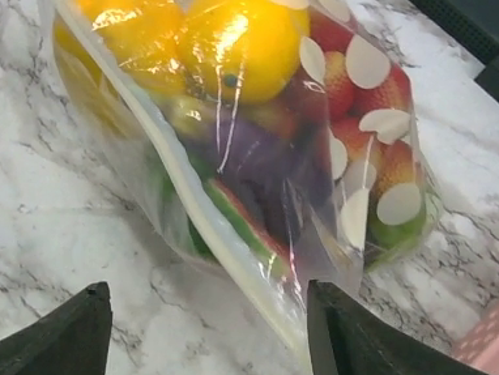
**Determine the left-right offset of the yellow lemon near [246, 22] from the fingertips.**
right: 13 millimetres

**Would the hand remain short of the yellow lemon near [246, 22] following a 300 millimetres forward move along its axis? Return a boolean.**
false

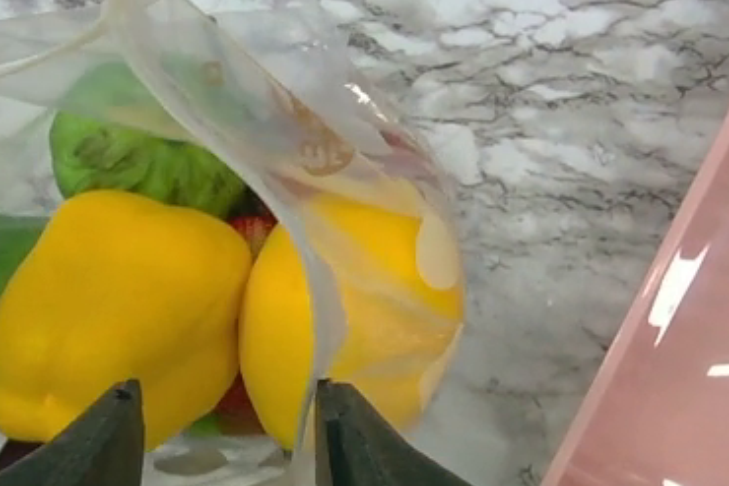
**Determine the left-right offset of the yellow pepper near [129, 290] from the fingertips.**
left: 30 millimetres

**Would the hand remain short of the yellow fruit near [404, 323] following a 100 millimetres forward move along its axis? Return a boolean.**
false

